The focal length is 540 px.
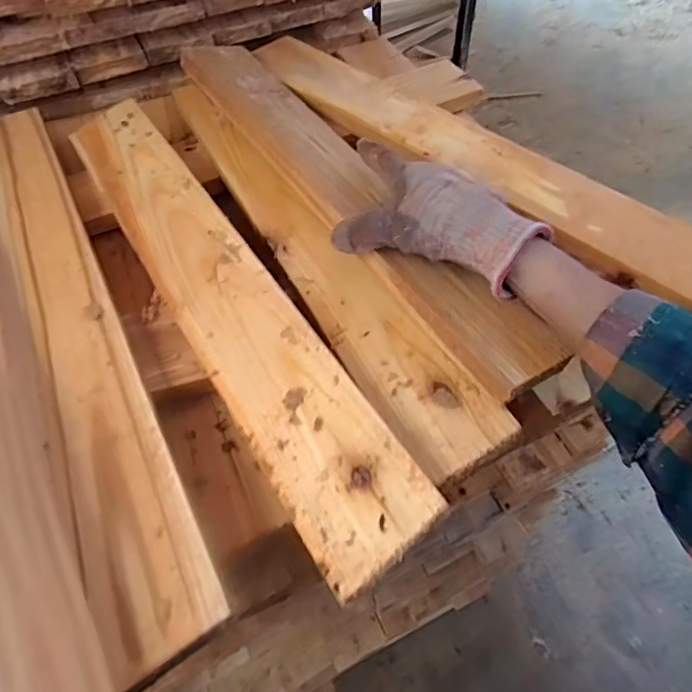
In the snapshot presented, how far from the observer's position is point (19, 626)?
0.884ft

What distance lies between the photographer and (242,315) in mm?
374

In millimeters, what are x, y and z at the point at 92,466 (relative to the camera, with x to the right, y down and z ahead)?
(-147, 67, 336)

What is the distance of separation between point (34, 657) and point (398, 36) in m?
2.23

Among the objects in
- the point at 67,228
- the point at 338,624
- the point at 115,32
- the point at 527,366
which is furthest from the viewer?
the point at 338,624

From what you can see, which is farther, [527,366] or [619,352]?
[527,366]

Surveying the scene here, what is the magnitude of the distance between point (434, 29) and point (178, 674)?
213.6cm

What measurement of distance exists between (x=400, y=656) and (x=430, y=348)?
1.05 m

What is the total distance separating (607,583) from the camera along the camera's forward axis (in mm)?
1302

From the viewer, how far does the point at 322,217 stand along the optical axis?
42.0cm

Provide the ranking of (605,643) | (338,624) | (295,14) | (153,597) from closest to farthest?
(153,597) → (295,14) → (338,624) → (605,643)

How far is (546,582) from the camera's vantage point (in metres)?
1.30

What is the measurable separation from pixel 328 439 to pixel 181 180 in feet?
0.85

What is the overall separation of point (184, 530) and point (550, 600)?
1.20 metres

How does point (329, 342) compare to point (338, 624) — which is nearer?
point (329, 342)

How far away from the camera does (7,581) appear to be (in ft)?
0.91

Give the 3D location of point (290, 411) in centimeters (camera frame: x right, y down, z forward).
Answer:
(-3.3, 3.7, 33.5)

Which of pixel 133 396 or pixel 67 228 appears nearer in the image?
pixel 133 396

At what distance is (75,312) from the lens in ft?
1.28

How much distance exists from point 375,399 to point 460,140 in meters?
0.28

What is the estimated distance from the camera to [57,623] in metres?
0.28

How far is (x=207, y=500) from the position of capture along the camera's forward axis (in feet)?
1.21

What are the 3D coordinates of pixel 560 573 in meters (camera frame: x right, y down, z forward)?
(0.501, 0.517, 1.314)
